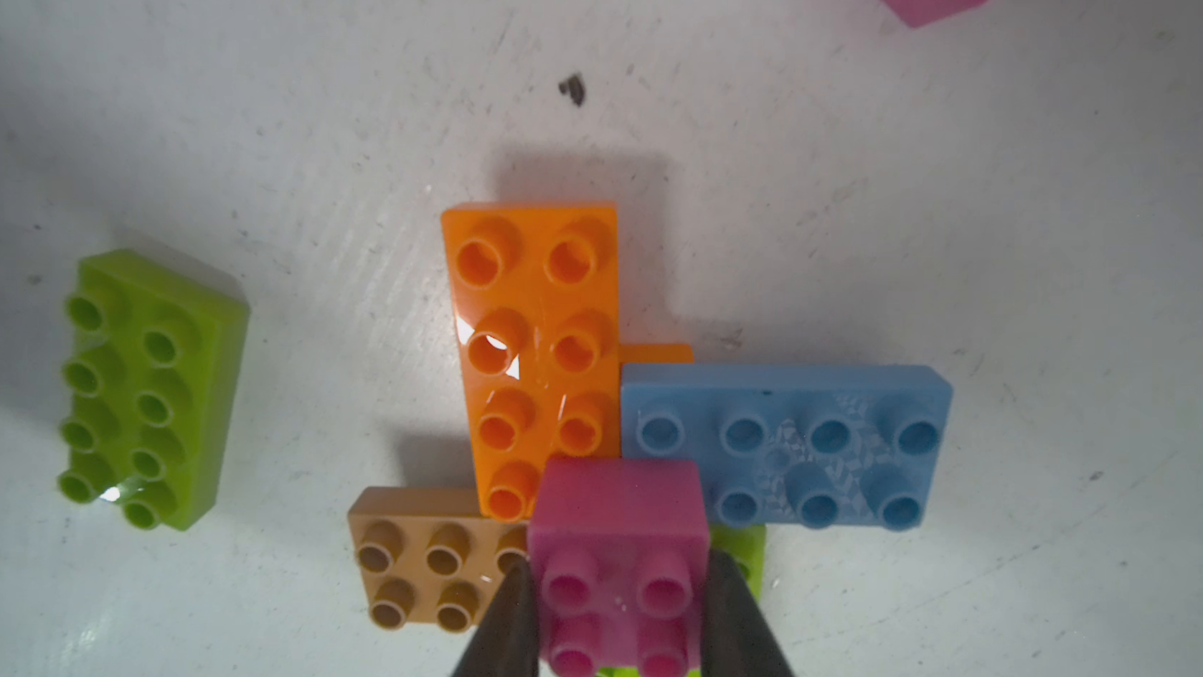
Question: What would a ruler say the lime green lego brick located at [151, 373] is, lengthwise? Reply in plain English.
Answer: It comes to about 6.1 centimetres.

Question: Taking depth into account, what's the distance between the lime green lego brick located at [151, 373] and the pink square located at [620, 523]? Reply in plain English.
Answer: Around 11.4 centimetres.

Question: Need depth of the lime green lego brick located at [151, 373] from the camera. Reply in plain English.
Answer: 11.5 centimetres.

